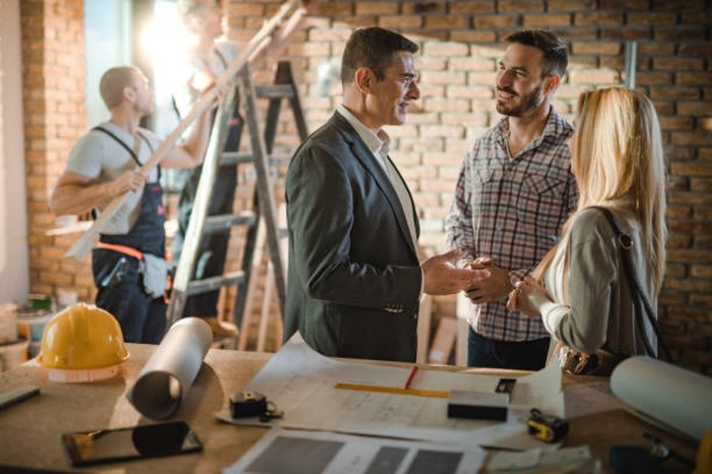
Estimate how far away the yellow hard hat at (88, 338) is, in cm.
164.6
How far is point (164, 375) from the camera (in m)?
1.513
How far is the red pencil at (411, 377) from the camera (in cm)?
169.2
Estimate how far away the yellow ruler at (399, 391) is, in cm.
159.2
